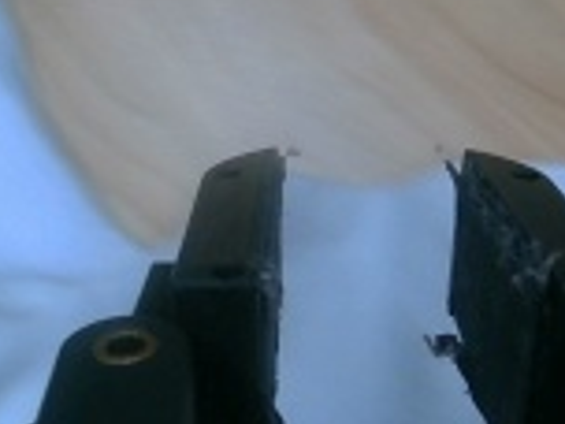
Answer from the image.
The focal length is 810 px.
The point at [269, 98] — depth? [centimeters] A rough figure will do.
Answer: 20 cm
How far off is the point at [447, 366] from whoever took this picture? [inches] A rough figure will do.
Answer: 7 in
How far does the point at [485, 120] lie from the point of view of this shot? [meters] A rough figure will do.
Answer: 0.20 m
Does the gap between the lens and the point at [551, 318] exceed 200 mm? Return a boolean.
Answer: false
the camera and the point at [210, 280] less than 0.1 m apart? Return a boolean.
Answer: true
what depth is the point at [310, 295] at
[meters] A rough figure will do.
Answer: 0.18 m
